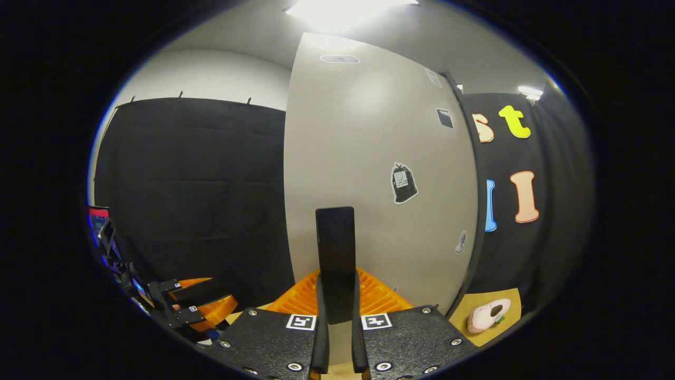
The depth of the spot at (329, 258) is 5.0 inches.
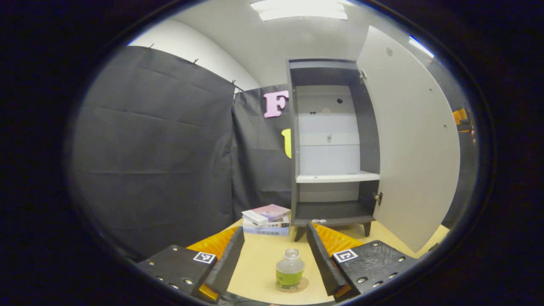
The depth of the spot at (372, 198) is 18.3 inches.
